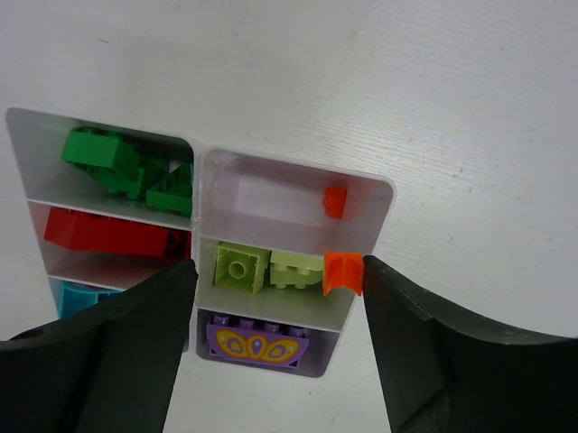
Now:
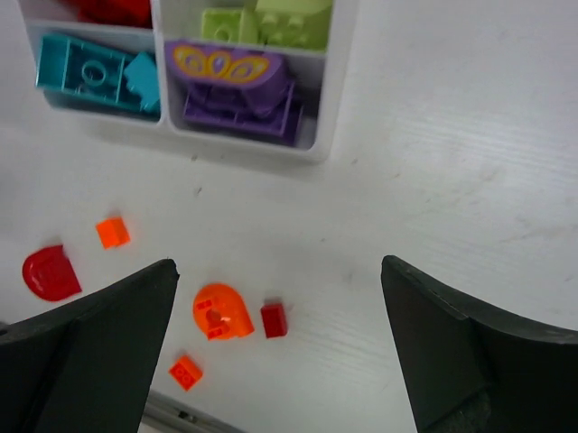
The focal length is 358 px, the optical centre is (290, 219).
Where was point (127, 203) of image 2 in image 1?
hidden
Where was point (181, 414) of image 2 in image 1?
out of view
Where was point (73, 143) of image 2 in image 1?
hidden
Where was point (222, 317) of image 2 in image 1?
out of view
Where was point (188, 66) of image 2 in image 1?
[230, 347]
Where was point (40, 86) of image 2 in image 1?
hidden
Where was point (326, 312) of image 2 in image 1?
out of view
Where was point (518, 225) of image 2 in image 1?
hidden
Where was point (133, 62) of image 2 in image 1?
hidden
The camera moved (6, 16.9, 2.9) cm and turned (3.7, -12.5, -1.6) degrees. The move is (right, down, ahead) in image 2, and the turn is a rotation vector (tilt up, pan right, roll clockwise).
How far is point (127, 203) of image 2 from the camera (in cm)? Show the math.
Same point in image 1: hidden, so can't triangulate
Estimated depth ≈ 30.6 cm
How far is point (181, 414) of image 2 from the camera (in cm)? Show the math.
Same point in image 1: out of view, so can't triangulate
Estimated depth ≈ 30.7 cm
